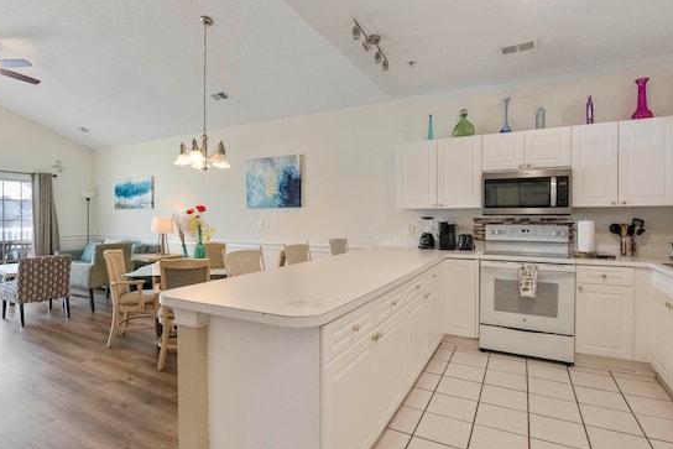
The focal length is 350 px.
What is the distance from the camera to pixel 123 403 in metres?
2.39

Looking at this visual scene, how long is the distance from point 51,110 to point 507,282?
24.9 ft

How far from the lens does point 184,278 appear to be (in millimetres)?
2961

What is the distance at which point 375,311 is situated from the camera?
5.89 feet

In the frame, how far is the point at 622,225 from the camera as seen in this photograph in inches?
128

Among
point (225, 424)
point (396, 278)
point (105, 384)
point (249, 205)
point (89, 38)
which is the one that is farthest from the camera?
point (249, 205)

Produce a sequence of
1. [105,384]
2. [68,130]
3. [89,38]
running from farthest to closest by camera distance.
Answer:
1. [68,130]
2. [89,38]
3. [105,384]

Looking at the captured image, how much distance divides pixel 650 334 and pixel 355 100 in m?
3.55

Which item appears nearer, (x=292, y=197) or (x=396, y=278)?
(x=396, y=278)

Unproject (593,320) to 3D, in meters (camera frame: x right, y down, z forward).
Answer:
(2.07, 0.78, 2.95)

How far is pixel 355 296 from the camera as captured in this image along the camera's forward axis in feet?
5.15

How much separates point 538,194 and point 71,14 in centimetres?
492

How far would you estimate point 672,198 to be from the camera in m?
2.90

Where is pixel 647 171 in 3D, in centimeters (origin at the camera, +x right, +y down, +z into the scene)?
(250, -43, 295)

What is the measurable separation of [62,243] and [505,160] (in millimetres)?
8200

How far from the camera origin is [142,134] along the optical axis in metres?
6.19

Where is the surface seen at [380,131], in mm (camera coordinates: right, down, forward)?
(531, -1146, 4333)

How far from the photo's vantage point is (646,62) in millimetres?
3160

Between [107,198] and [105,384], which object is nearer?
[105,384]

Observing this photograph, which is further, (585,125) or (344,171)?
(344,171)

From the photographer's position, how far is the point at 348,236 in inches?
179

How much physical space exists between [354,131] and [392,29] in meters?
2.00

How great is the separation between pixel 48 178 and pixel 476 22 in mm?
7934
